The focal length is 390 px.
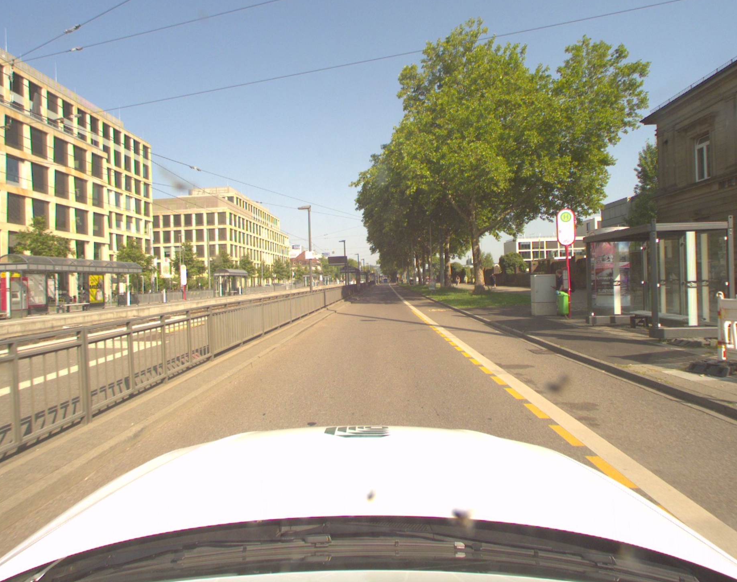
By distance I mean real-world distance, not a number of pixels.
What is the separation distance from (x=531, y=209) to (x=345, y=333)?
25.9m

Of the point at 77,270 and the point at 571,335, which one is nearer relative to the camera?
the point at 571,335

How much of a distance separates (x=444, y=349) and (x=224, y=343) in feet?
15.7

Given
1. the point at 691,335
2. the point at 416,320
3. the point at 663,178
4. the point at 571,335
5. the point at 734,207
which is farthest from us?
the point at 663,178

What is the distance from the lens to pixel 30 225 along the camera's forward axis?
3820cm

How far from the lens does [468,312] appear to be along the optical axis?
17.8 meters

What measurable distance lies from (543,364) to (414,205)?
25965 mm

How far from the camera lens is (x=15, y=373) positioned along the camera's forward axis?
608 cm

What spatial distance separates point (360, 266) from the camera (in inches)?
2055

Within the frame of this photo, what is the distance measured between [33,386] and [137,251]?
4667 cm

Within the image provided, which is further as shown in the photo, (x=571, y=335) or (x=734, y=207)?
(x=734, y=207)

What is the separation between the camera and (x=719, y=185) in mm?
18153

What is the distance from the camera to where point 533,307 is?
14598 millimetres

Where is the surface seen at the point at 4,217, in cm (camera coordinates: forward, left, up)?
(3551, 3482, 693)

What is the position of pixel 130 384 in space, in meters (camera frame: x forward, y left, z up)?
(5.23, 3.26, -1.26)

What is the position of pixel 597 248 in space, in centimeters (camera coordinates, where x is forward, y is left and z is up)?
(1240, -707, 130)

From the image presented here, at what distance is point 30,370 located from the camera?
632cm

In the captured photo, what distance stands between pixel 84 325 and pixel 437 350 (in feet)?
55.5

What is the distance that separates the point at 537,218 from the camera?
3244 centimetres

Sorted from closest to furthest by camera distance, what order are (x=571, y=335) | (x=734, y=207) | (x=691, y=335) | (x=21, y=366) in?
(x=21, y=366)
(x=691, y=335)
(x=571, y=335)
(x=734, y=207)

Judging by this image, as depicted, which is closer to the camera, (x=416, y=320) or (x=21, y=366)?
(x=21, y=366)

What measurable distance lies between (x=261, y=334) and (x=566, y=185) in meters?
26.3

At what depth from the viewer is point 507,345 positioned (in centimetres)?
961
